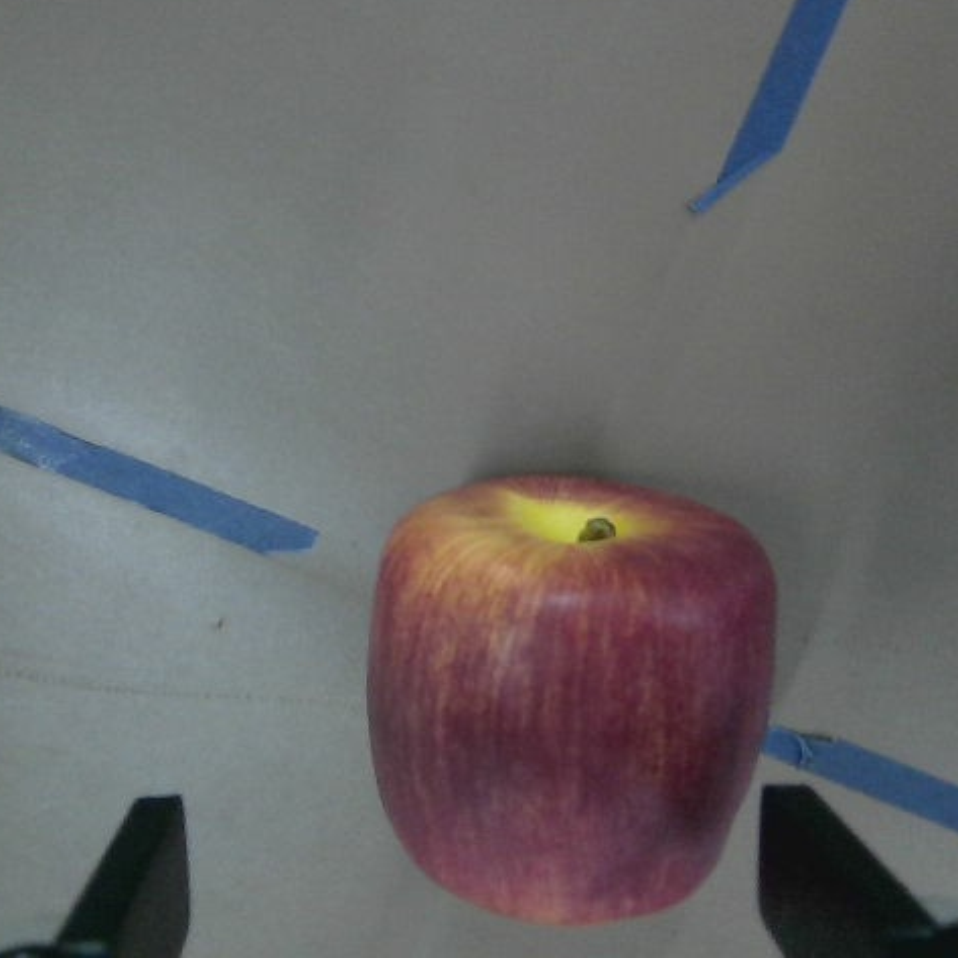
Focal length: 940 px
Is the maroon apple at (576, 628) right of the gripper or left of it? Right.
